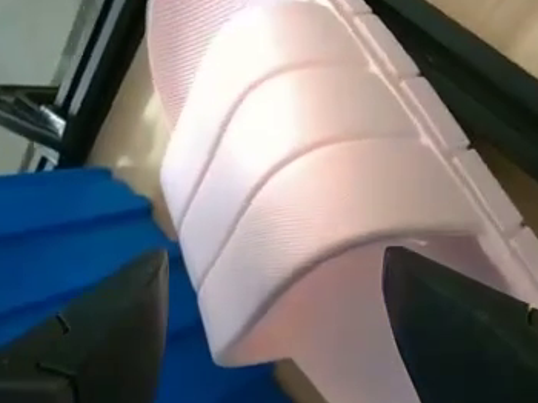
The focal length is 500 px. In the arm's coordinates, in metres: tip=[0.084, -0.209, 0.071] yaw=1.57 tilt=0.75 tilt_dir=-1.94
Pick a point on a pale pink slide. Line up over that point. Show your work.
Pale pink slide: pixel (288, 200)
Where the gripper would land: (302, 261)
Error right in the image ≈ -0.006 m
Error up in the image ≈ 0.013 m
Image right, in the arm's axes = (cos(yaw), sin(yaw)) = (cos(1.57), sin(1.57)) = (0.001, 1.000)
Image up, in the arm's axes = (-sin(yaw), cos(yaw)) = (-1.000, 0.001)
Move = error right * image right + error up * image up = -0.006 * (0.001, 1.000) + 0.013 * (-1.000, 0.001) = (-0.013, -0.006) m
New position = tip + move = (0.084, -0.209) + (-0.013, -0.006) = (0.071, -0.215) m
Length of the move = sqrt((-0.013)^2 + (-0.006)^2) = 0.014 m
Already lined up (within 0.02 m)? 0.014 < 0.02, so yes
